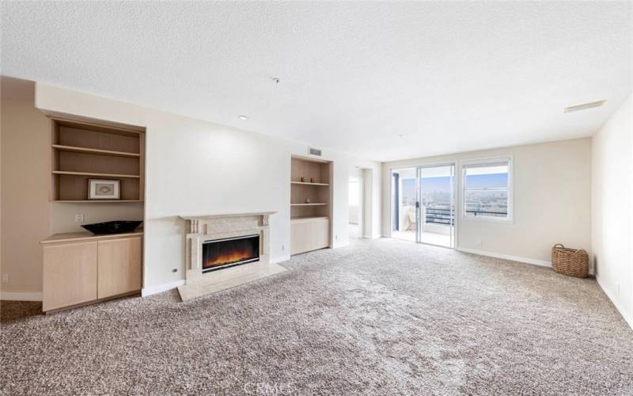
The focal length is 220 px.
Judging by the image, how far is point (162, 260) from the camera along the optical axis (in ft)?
10.4

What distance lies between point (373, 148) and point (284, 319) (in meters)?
4.16

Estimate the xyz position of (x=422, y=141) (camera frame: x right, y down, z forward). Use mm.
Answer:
(2163, -1159, 4508)

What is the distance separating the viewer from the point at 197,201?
3.47 metres

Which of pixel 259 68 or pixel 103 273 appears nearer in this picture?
pixel 259 68

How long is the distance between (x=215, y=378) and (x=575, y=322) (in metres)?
3.68

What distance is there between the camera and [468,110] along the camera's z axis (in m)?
2.91

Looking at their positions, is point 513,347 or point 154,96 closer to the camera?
point 513,347

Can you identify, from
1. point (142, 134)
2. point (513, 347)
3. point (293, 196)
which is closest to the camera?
point (513, 347)

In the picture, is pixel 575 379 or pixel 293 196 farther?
pixel 293 196

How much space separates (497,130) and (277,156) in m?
3.91

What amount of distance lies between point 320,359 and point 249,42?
261 cm

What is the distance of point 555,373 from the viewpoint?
67.7 inches

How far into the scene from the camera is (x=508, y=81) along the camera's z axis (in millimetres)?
2174

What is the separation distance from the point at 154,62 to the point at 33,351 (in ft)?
8.98

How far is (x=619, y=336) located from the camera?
84.9 inches

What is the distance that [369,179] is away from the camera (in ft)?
22.9

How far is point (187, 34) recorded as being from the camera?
1.61m

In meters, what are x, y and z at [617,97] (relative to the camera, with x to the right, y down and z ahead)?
(3.34, -1.12, 2.44)

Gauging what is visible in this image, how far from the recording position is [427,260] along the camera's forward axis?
4695mm

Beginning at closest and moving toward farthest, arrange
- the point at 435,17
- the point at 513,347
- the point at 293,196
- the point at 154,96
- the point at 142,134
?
the point at 435,17 < the point at 513,347 < the point at 154,96 < the point at 142,134 < the point at 293,196

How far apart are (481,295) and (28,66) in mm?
5696

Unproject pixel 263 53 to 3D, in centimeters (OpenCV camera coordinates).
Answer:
(-43, -119, 181)
